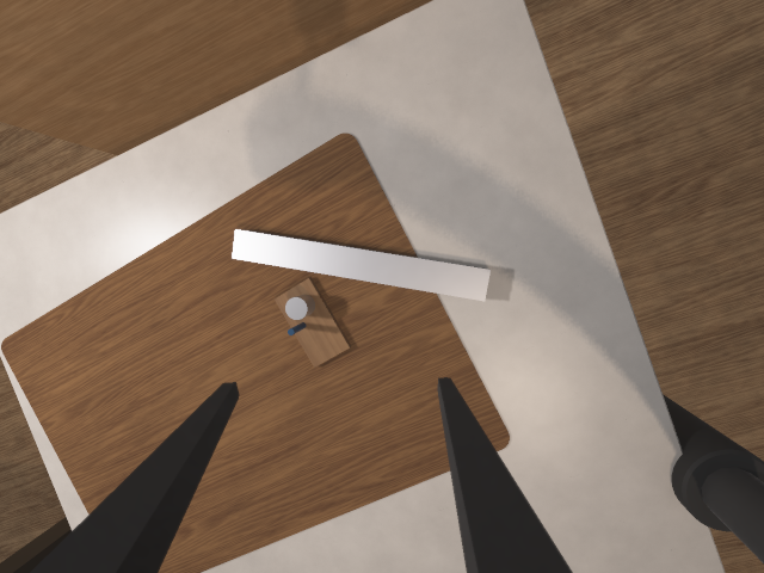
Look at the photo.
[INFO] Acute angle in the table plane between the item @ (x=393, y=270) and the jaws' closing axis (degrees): 11
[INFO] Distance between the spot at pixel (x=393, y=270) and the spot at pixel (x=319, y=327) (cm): 11.5
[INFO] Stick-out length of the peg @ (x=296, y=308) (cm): 2.8
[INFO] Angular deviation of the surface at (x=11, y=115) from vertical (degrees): 0
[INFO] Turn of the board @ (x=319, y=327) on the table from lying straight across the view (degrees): 59
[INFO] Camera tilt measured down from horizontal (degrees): 80
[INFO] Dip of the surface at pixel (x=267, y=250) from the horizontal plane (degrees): 0
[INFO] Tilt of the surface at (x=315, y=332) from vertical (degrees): 90
